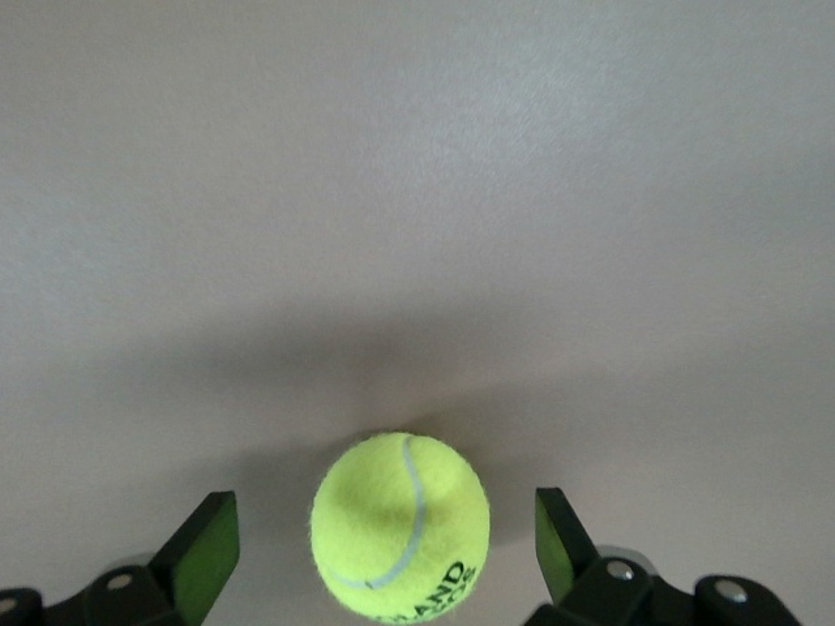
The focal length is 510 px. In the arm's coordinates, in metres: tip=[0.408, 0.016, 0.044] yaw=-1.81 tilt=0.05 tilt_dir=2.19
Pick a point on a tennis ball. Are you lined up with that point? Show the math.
Tennis ball: at (401, 509)
Spot straight below the gripper: (387, 498)
Gap right in the image ~ 0.005 m
Gap up in the image ~ -0.002 m
Image right, in the arm's axes = (cos(yaw), sin(yaw)) = (cos(-1.81), sin(-1.81)) = (-0.237, -0.972)
Image up, in the arm's axes = (-sin(yaw), cos(yaw)) = (0.972, -0.237)
Move = gap right * image right + gap up * image up = 0.005 * (-0.237, -0.972) + (-0.002) * (0.972, -0.237) = (-0.003, -0.004) m
Target = tip + move = (0.408, 0.016) + (-0.003, -0.004) = (0.405, 0.012) m
Length of the move = sqrt((-0.003)**2 + (-0.004)**2) = 0.005 m
Lined up (within 0.02 m)? 0.005 < 0.02, so yes
